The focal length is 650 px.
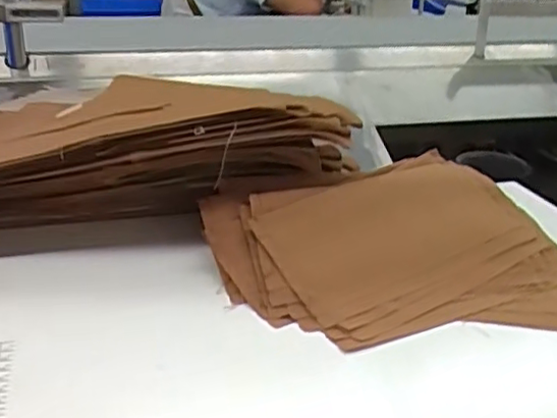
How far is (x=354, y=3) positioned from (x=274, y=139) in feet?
5.17

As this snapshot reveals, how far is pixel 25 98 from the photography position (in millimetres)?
834

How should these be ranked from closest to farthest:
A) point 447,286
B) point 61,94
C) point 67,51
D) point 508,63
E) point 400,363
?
point 400,363 < point 447,286 < point 61,94 < point 67,51 < point 508,63

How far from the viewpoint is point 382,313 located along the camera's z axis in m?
0.45

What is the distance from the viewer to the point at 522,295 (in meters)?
0.48

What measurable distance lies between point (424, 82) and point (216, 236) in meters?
0.64

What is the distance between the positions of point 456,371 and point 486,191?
7.04 inches

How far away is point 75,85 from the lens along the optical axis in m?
0.85

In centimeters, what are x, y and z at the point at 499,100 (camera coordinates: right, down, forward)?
(35.7, -17.5, 105.2)

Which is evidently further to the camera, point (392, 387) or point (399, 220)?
point (399, 220)

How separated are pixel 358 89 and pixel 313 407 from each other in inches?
26.02

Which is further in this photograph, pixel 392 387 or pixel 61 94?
pixel 61 94

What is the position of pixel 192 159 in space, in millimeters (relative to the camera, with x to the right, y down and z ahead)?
(-71, -41, 543)

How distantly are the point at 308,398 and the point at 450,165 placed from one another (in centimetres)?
25.7

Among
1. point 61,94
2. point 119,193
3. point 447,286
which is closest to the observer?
point 447,286

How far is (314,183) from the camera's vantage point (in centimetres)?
54.7

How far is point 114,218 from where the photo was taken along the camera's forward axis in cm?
58.8

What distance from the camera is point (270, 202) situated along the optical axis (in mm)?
520

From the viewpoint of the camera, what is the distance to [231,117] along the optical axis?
0.53 metres

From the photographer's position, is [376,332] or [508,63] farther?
[508,63]

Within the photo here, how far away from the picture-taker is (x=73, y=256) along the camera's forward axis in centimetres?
52.2

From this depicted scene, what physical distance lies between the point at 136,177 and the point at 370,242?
0.645 ft

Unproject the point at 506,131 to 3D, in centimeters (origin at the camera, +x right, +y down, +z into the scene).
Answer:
(35.2, -12.0, 100.4)
